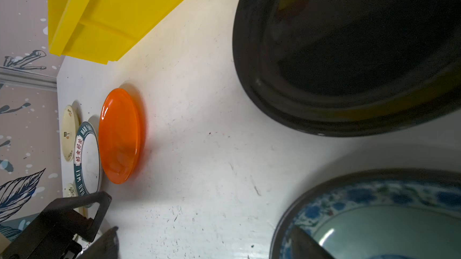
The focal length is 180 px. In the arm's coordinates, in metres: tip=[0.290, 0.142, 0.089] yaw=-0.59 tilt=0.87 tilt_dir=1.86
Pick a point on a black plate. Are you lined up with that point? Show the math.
Black plate: at (347, 51)
Where the gripper would land if it went straight down: (268, 203)
Error right in the image: about 0.056 m
Error up in the image: about 0.103 m
Image right, in the arm's axes = (cos(yaw), sin(yaw)) = (cos(-0.59), sin(-0.59)) = (0.831, -0.556)
Image up, in the arm's axes = (-sin(yaw), cos(yaw)) = (0.556, 0.831)
Move = error right * image right + error up * image up = 0.056 * (0.831, -0.556) + 0.103 * (0.556, 0.831) = (0.104, 0.054) m
Target = tip + move = (0.290, 0.142) + (0.104, 0.054) = (0.394, 0.196) m
Length of the move = sqrt(0.104^2 + 0.054^2) = 0.117 m
Lined up (within 0.02 m)? 0.117 >= 0.02, so no
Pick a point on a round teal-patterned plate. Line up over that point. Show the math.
Round teal-patterned plate: at (383, 219)
Where the gripper would land if it went straight down: (268, 203)
Error right in the image: about 0.070 m
Error up in the image: about 0.005 m (measured in the arm's xy plane; from this camera angle, the point appears below the landing spot)
Image right, in the arm's axes = (cos(yaw), sin(yaw)) = (cos(-0.59), sin(-0.59)) = (0.831, -0.556)
Image up, in the arm's axes = (-sin(yaw), cos(yaw)) = (0.556, 0.831)
Move = error right * image right + error up * image up = 0.070 * (0.831, -0.556) + 0.005 * (0.556, 0.831) = (0.061, -0.035) m
Target = tip + move = (0.290, 0.142) + (0.061, -0.035) = (0.351, 0.107) m
Length of the move = sqrt(0.061^2 + (-0.035)^2) = 0.070 m
Lined up before moving (within 0.02 m)? 0.070 >= 0.02, so no
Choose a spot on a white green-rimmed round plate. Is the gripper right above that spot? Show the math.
White green-rimmed round plate: at (87, 169)
Where the gripper would land if it went straight down: (268, 203)
Error right in the image: about -0.443 m
Error up in the image: about -0.015 m (measured in the arm's xy plane; from this camera angle, the point appears above the landing spot)
Image right, in the arm's axes = (cos(yaw), sin(yaw)) = (cos(-0.59), sin(-0.59)) = (0.831, -0.556)
Image up, in the arm's axes = (-sin(yaw), cos(yaw)) = (0.556, 0.831)
Move = error right * image right + error up * image up = -0.443 * (0.831, -0.556) + (-0.015) * (0.556, 0.831) = (-0.376, 0.234) m
Target = tip + move = (0.290, 0.142) + (-0.376, 0.234) = (-0.086, 0.376) m
Length of the move = sqrt((-0.376)^2 + 0.234^2) = 0.443 m
Lined up (within 0.02 m)? 0.443 >= 0.02, so no
